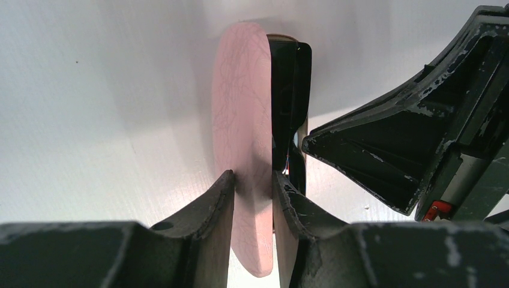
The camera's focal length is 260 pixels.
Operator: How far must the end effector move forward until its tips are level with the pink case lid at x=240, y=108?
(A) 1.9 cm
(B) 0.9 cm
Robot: A
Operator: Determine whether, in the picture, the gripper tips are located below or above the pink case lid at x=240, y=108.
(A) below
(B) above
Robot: A
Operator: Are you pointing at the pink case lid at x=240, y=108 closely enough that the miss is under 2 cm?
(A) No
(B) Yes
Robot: A
